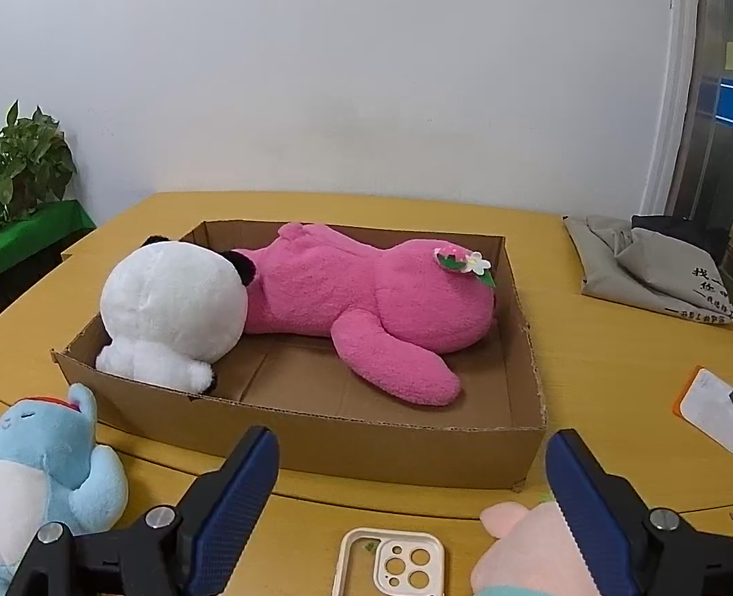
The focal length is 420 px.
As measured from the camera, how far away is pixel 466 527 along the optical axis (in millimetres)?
280

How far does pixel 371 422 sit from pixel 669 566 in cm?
23.7

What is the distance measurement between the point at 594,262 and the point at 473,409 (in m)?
0.393

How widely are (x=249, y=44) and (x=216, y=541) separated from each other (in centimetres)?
100.9

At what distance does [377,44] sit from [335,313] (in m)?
0.660

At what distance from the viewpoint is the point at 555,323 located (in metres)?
0.518

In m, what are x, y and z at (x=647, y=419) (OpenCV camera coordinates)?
(0.296, 0.127, 0.360)

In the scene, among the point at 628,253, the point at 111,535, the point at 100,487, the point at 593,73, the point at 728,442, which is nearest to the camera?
the point at 111,535

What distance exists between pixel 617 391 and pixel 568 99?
675 mm

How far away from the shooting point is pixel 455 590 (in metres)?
0.234

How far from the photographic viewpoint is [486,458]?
28.7 centimetres

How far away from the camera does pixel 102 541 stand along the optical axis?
0.213 ft

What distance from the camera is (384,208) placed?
892 millimetres

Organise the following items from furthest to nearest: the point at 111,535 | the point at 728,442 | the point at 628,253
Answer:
the point at 628,253 → the point at 728,442 → the point at 111,535

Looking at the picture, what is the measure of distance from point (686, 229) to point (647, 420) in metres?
0.574

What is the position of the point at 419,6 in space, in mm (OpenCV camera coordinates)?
(93, -615, 727)

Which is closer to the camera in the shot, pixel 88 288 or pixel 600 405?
pixel 600 405

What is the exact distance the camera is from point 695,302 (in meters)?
0.525

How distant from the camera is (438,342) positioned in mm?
419

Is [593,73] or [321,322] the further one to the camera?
[593,73]

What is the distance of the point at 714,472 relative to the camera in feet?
0.938

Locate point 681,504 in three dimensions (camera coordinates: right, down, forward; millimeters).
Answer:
(278, 185, 264)

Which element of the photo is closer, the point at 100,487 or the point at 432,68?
the point at 100,487
